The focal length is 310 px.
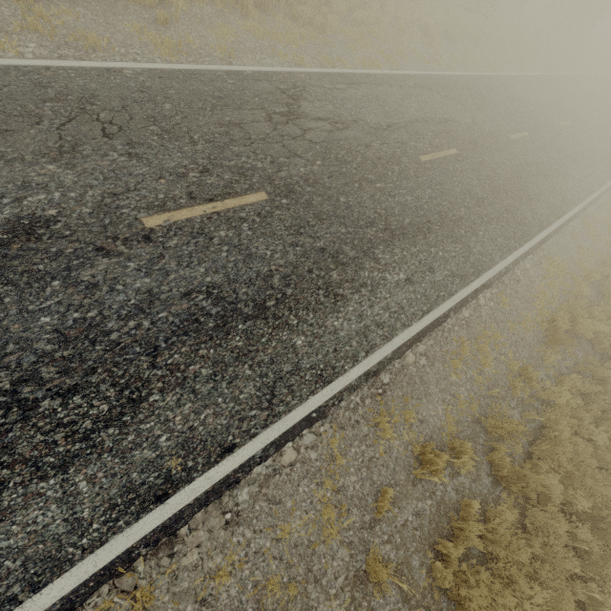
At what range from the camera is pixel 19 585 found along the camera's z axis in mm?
2854

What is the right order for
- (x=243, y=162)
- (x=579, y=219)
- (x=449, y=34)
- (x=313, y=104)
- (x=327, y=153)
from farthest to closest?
(x=449, y=34) → (x=579, y=219) → (x=313, y=104) → (x=327, y=153) → (x=243, y=162)

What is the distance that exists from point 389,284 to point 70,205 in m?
5.45

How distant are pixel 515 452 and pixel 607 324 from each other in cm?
586

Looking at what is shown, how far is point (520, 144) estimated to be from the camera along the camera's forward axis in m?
11.8

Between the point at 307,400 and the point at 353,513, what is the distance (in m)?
1.70

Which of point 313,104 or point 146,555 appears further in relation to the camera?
point 313,104

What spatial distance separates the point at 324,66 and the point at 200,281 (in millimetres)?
8295

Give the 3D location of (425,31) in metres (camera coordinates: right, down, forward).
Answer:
(5.37, -12.26, 13.70)

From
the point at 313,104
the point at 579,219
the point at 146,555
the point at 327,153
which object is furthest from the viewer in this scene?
the point at 579,219

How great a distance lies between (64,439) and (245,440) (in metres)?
2.01

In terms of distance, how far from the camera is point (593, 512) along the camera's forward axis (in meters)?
5.98

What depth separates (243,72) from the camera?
7.25 m

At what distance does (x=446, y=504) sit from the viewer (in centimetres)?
499

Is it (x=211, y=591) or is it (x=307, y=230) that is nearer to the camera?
(x=211, y=591)

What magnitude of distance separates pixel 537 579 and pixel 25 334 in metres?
8.35

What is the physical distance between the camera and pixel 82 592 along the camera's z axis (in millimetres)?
3039

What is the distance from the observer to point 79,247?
13.6 feet

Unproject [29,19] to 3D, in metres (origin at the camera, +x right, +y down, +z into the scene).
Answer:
(-4.98, -5.15, 5.51)

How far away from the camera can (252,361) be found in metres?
4.49

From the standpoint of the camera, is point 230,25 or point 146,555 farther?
point 230,25

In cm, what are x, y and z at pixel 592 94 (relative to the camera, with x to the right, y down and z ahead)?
(1912, -1409, 2036)

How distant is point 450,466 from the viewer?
530 cm
